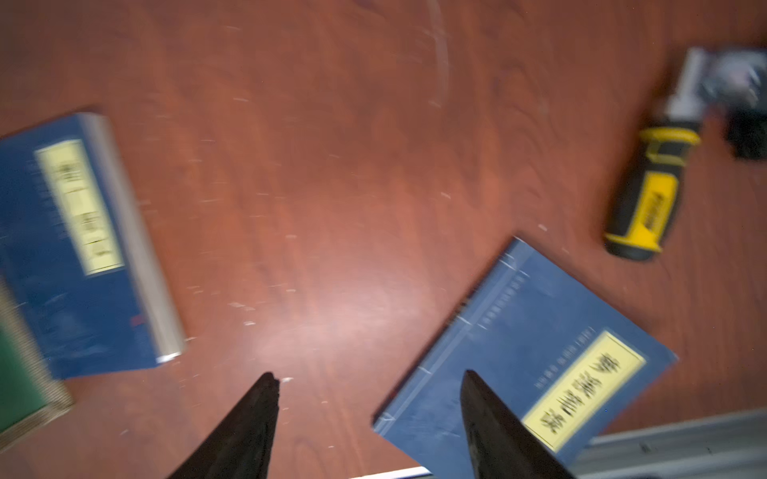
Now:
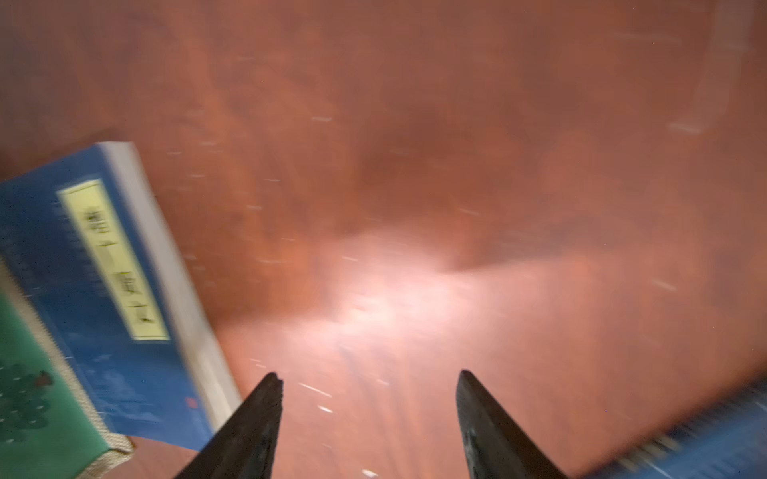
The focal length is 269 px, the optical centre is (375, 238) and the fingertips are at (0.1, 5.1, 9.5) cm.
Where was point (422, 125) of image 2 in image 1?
[303, 103]
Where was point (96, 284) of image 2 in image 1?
[58, 227]
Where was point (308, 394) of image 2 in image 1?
[236, 312]
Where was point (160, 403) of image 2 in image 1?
[107, 330]
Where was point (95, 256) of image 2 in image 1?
[61, 202]
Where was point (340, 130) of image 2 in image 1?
[254, 106]
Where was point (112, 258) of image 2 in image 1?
[80, 201]
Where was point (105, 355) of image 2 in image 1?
[58, 295]
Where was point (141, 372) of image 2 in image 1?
[91, 305]
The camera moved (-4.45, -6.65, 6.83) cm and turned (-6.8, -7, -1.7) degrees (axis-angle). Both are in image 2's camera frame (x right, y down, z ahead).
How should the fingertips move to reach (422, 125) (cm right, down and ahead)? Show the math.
In image 1: (303, 103)
Lens distortion: small
Corrected for the turn = (303, 103) rotated by (6.8, 7, 1.7) degrees = (338, 63)
Parallax in x = 338 − 422 = -84 px
Pixels from centre = 338 − 375 = -37 px
Depth = (focal length × move right − pixels from centre × move ahead) ÷ parallax = (269 × (-4.45) − (-37) × 6.83) ÷ (-84) = (-1197.05 − (-252.71)) ÷ (-84) = -944.34 ÷ (-84) = 11.2 cm
Right of the camera ≈ 2.0 cm
Down from the camera ≈ -4.4 cm
Offset = (right, down, depth) − fingertips = (2.0, -4.4, 11.2) − (0.1, 5.1, 9.5) = (1.9, -9.5, 1.7) cm
Would the fingertips close on that exact spot? no
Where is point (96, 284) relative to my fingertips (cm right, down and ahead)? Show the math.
In image 1: (58, 227)
Lens distortion: small
Corrected for the turn = (58, 227) rotated by (6.8, 7, 1.7) degrees = (124, 190)
Parallax in y = 190 − 284 = -94 px
Pixels from centre = 190 − 238 = -48 px
Depth = (focal length × move down − pixels from centre × move ahead) ÷ parallax = (269 × (-6.65) − (-48) × 6.83) ÷ (-94) = (-1788.85 − (-327.84)) ÷ (-94) = -1461.01 ÷ (-94) = 15.5 cm
Right of the camera ≈ -16.1 cm
Down from the camera ≈ 2.5 cm
Offset = (right, down, depth) − fingertips = (-16.1, 2.5, 15.5) − (0.1, 5.1, 9.5) = (-16.2, -2.6, 6.0) cm
Would the fingertips close on that exact spot? no
